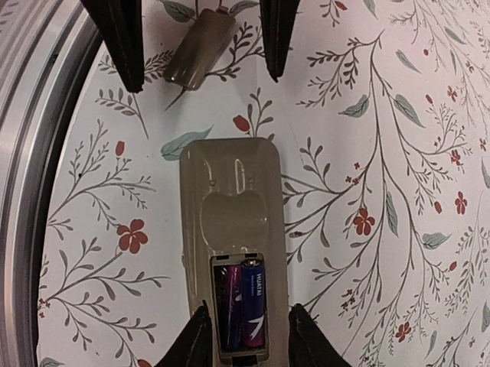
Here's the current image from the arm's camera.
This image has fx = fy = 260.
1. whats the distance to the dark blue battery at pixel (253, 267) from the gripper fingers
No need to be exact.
The gap is 2 centimetres.
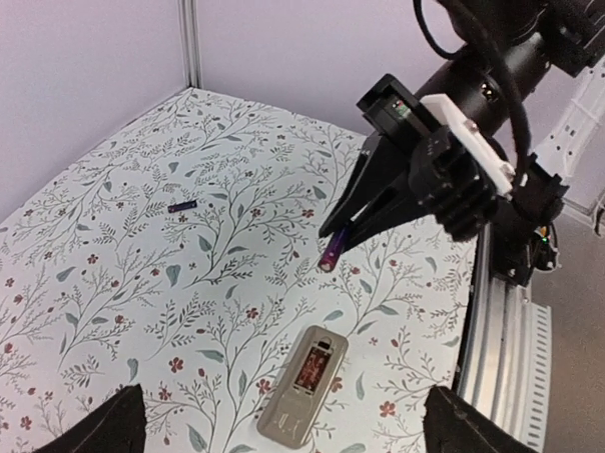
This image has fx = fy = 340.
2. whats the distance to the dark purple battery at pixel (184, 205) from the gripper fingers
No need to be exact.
The gap is 43 centimetres.
